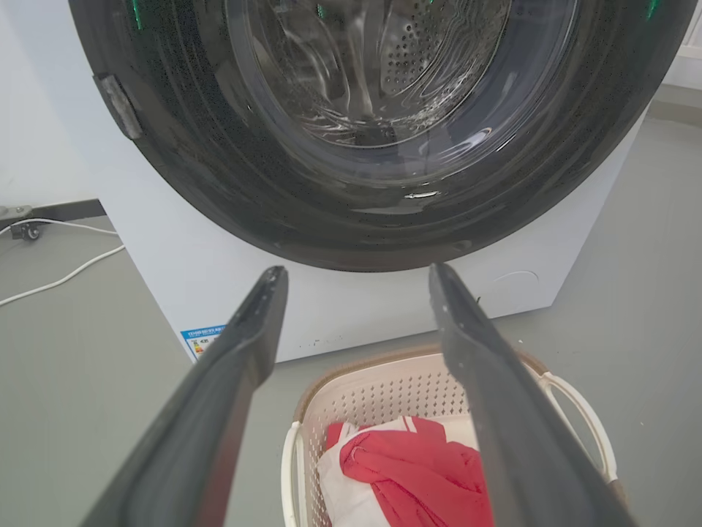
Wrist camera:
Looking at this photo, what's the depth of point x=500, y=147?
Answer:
387 millimeters.
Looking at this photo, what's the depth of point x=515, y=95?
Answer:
366 millimeters.
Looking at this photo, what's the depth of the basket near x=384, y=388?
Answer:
464 millimeters.
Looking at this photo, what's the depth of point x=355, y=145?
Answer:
410 millimeters.
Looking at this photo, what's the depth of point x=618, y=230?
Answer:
813 millimeters.
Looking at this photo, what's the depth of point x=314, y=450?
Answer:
434 millimeters.
